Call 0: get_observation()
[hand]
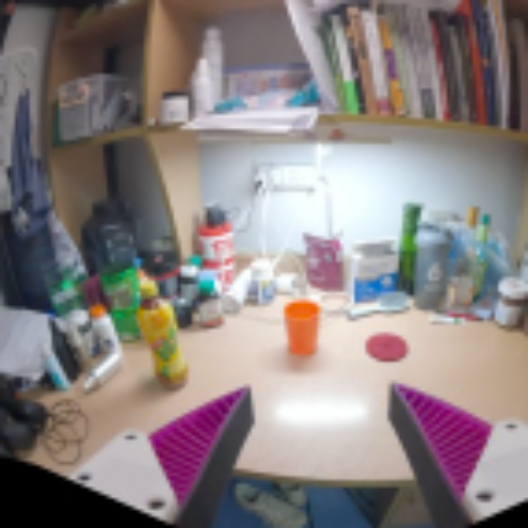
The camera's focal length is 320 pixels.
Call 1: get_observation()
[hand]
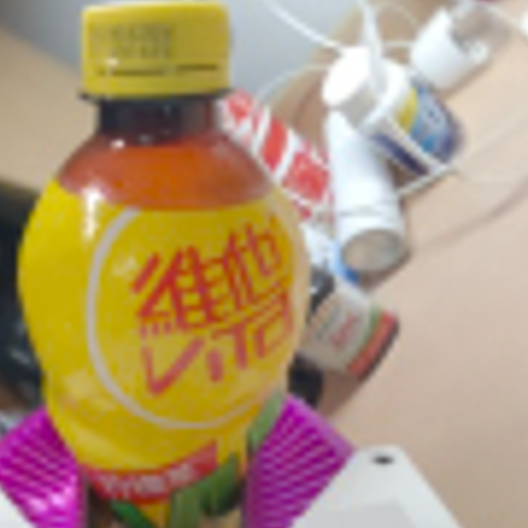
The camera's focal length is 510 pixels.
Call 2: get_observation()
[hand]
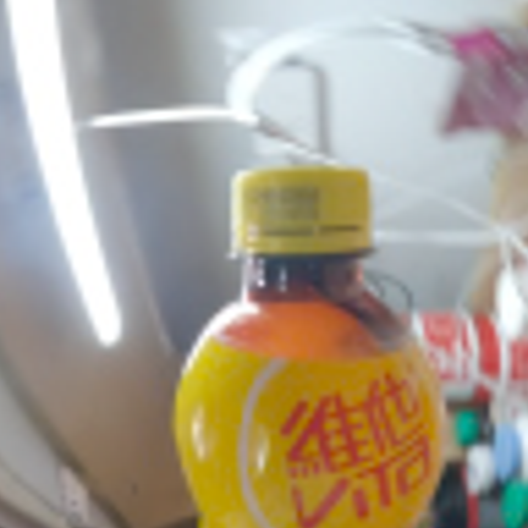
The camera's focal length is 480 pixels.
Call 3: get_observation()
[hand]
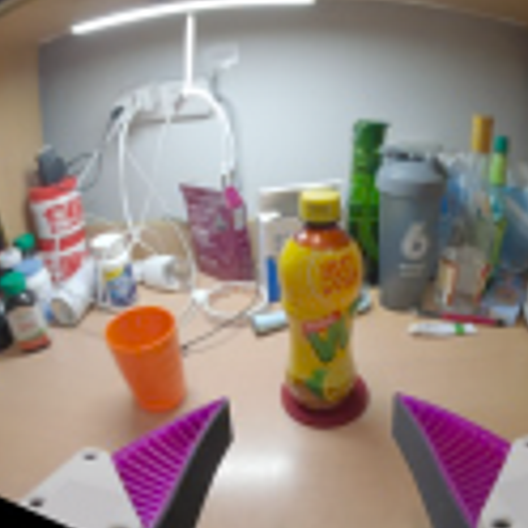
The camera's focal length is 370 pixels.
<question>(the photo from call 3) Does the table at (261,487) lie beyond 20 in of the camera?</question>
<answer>no</answer>
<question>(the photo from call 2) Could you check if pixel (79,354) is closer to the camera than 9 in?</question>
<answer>no</answer>
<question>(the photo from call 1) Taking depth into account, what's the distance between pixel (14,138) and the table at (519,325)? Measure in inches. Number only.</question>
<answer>16.4</answer>
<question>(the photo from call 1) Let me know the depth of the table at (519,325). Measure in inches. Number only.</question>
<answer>10.9</answer>
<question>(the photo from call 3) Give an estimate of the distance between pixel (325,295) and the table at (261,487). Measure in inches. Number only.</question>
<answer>7.0</answer>
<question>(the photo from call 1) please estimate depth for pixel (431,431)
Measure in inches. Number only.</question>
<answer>11.7</answer>
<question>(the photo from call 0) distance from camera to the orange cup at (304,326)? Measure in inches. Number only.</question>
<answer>24.2</answer>
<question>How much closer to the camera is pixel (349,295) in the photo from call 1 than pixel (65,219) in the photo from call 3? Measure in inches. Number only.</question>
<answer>9.6</answer>
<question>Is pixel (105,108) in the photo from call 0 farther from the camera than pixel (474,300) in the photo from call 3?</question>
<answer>yes</answer>
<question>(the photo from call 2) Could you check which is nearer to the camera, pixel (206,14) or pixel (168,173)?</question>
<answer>pixel (206,14)</answer>
